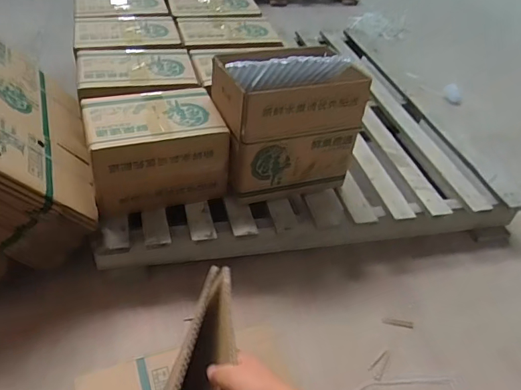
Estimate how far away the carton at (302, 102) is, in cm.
100.7
